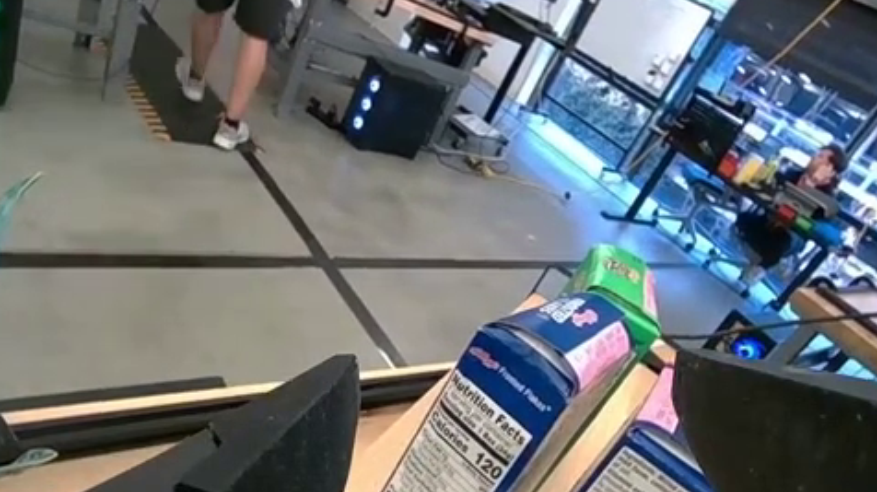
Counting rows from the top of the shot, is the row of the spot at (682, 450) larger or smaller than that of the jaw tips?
larger
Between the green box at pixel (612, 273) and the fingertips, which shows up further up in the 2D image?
the green box at pixel (612, 273)
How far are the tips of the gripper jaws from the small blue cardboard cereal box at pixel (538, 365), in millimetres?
93
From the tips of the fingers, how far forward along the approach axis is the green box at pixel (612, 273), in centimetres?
18.5
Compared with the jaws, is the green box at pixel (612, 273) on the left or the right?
right
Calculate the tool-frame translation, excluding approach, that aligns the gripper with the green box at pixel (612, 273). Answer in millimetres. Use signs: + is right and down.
65, 46
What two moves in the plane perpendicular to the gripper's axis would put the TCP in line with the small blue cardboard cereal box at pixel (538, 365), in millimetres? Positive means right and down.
15, 42
